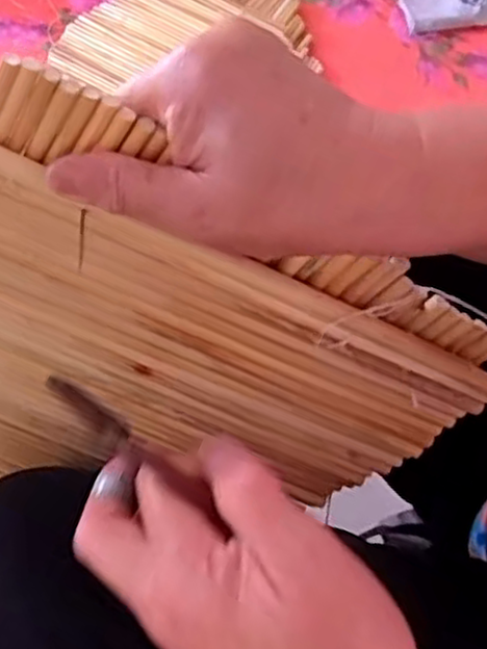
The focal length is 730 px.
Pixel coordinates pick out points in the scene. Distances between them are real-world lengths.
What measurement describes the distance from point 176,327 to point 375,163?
12.2cm

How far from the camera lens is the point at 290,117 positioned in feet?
0.77

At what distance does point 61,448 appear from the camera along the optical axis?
422 mm

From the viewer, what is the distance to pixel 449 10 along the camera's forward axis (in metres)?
1.04

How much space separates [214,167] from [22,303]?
128mm

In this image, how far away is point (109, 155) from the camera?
0.25 m

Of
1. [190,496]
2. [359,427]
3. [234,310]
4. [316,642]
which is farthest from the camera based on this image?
[359,427]

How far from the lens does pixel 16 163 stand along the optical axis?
253mm

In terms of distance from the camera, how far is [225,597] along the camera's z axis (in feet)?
0.77

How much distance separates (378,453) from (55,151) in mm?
228

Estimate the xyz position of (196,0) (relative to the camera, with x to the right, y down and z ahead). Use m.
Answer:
(-0.068, -0.467, 1.023)

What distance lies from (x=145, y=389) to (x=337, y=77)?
0.78 metres

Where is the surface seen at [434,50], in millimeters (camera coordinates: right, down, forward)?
(265, -385, 1029)

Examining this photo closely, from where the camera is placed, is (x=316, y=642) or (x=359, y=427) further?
(x=359, y=427)

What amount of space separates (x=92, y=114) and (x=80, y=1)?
3.071 feet

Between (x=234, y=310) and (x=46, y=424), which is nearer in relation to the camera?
(x=234, y=310)

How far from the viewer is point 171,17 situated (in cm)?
100.6

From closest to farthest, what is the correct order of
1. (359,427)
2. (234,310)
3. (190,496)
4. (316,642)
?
(316,642), (190,496), (234,310), (359,427)

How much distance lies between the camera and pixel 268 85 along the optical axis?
23.5 cm

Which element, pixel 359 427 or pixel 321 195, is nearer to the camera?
pixel 321 195

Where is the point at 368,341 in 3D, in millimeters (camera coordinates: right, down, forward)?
(52, 7, 317)

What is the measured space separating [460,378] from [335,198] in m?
0.13

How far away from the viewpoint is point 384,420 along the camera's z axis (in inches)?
14.38
